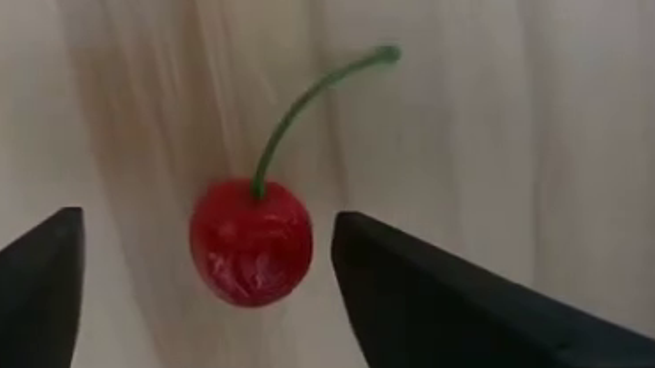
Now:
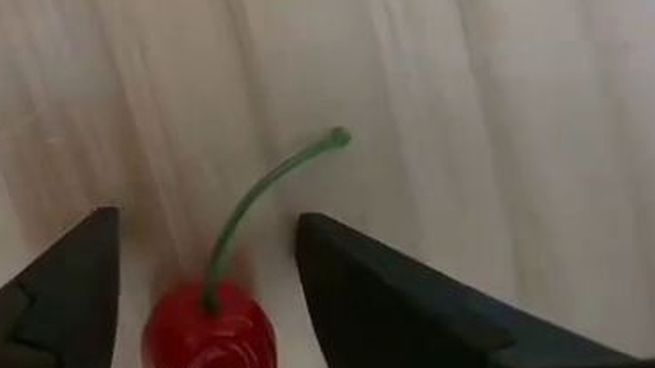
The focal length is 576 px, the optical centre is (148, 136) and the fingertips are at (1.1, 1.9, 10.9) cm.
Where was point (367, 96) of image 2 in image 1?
[419, 18]
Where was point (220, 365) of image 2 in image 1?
[264, 245]
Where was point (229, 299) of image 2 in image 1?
[275, 192]
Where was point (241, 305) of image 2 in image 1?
[286, 198]
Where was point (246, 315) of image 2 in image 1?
[288, 210]
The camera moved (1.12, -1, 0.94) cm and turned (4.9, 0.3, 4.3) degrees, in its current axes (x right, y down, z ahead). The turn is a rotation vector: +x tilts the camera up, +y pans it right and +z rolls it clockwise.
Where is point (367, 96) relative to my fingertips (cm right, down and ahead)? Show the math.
Same point in image 1: (419, 18)
Lens distortion: small
With the camera's turn undone = (419, 18) rotated by (-4.9, -0.3, -4.3) degrees = (404, 49)
Parallax in y = 49 - 96 = -47 px
Pixels from centre = 49 - 136 = -87 px
Depth = (focal length * move down - pixels from centre * move ahead) / parallax = (576 * (-1) - (-87) * 0.94) / (-47) = (-576 - (-81.78)) / (-47) = -494.22 / (-47) = 10.5 cm
Right of the camera = (x - centre x) * depth / focal length = (367 - 148) * 10.5 / 576 = 4.0 cm
Down from the camera = (y - centre y) * depth / focal length = (96 - 136) * 10.5 / 576 = -0.7 cm
From the fingertips = (right, down, depth) - fingertips = (4.0, -0.7, 10.5) - (1.1, 1.9, 10.9) = (2.9, -2.6, -0.4) cm
Would closing now pinch that exact spot? no
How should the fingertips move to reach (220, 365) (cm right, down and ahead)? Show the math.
Same point in image 1: (264, 245)
Lens distortion: small
With the camera's turn undone = (264, 245) rotated by (-4.9, -0.3, -4.3) degrees = (273, 288)
Parallax in y = 288 - 365 = -77 px
Pixels from centre = 288 - 136 = 152 px
Depth = (focal length * move down - pixels from centre * move ahead) / parallax = (576 * (-1) - 152 * 0.94) / (-77) = (-576 - 142.88) / (-77) = -718.88 / (-77) = 9.3 cm
Right of the camera = (x - centre x) * depth / focal length = (220 - 148) * 9.3 / 576 = 1.2 cm
Down from the camera = (y - centre y) * depth / focal length = (365 - 136) * 9.3 / 576 = 3.7 cm
From the fingertips = (right, down, depth) - fingertips = (1.2, 3.7, 9.3) - (1.1, 1.9, 10.9) = (0.1, 1.8, -1.6) cm
Would closing now pinch that exact spot? maybe
